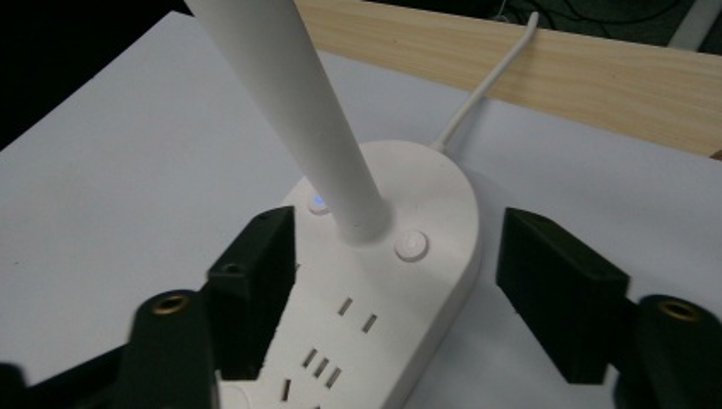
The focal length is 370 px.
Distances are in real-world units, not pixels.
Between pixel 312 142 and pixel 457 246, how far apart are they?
0.249ft

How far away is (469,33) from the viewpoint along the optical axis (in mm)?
296

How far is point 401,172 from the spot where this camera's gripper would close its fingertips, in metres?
0.072

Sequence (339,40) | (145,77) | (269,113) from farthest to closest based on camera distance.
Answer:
(145,77)
(339,40)
(269,113)

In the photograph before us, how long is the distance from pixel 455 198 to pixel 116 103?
0.365 metres

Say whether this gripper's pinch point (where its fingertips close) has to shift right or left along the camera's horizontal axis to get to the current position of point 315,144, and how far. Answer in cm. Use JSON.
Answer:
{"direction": "left", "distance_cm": 2.2}

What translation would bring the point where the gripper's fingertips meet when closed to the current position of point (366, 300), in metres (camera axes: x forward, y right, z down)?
(0.038, -0.006, 0.033)

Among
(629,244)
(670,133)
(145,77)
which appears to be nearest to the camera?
(629,244)

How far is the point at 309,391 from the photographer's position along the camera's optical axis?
0.454ft

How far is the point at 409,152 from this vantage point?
185mm

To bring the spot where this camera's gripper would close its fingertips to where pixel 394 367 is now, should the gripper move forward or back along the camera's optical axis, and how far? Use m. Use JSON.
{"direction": "forward", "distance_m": 0.022}

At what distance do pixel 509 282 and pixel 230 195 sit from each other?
0.658 feet

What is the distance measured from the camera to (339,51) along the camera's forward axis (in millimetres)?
333

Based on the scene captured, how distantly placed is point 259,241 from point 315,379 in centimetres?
8.4

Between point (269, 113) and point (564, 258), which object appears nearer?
point (564, 258)

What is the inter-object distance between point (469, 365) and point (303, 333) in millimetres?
70

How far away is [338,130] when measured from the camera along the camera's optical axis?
4.52 inches

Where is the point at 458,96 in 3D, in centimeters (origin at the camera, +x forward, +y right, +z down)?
(23.6, 6.3, -6.9)

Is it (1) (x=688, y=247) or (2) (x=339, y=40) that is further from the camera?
(2) (x=339, y=40)

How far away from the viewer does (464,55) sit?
28.5 centimetres

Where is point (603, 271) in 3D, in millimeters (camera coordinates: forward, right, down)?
(68, 45, 13)

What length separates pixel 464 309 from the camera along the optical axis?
0.166 m

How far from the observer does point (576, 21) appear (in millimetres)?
1219

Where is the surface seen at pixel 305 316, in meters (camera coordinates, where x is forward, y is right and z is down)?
(0.154, -0.023, 0.047)

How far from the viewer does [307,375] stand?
0.141 m

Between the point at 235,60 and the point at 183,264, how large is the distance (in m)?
0.176

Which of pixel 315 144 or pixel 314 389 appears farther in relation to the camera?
pixel 314 389
